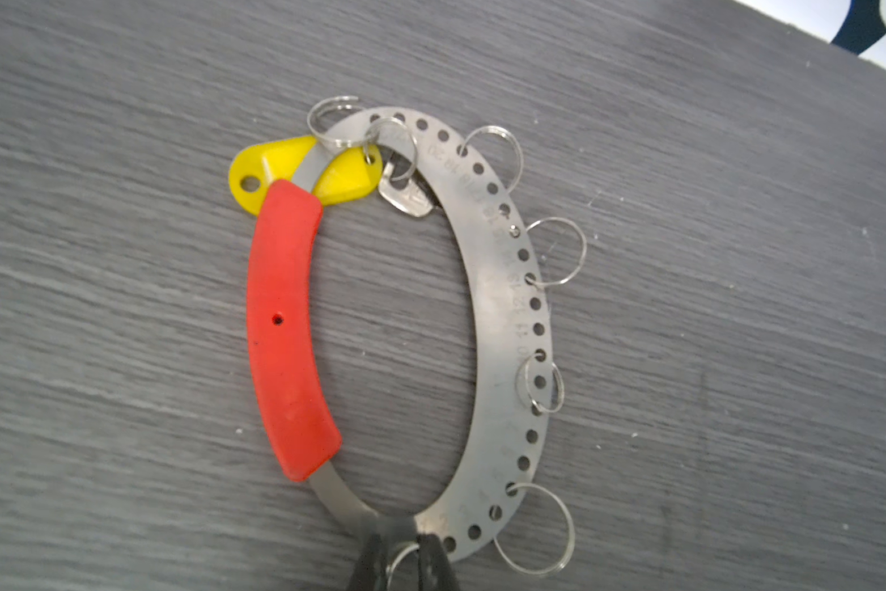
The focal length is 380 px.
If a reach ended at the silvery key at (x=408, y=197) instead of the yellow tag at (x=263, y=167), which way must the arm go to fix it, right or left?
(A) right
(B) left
B
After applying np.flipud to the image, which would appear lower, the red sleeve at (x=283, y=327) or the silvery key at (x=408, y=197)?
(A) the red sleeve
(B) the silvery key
B
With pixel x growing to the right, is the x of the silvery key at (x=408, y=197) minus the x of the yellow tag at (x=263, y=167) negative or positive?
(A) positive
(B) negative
A
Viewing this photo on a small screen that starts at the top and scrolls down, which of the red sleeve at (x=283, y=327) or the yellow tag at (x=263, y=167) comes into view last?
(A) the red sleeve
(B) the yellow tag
A
